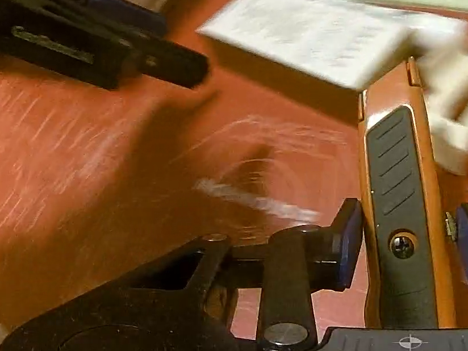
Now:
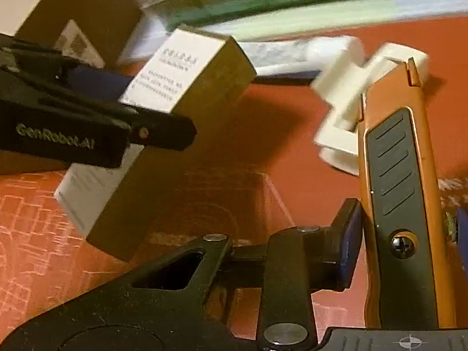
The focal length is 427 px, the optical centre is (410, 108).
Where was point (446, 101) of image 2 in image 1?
out of view
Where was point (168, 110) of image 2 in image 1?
[259, 51]
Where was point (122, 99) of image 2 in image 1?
[204, 26]
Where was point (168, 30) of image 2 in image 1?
out of view
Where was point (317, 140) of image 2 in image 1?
hidden
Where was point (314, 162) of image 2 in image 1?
hidden
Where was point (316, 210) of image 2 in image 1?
hidden
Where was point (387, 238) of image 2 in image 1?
on the gripper
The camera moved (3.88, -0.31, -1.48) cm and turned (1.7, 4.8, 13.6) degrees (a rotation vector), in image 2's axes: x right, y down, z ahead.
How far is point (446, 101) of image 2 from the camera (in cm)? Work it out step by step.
Same point in image 1: out of view, so can't triangulate
Depth ≈ 27.3 cm
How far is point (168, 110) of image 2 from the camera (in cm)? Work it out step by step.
Same point in image 1: (259, 51)
Lens distortion: too large to triangulate
Depth ≈ 20.5 cm
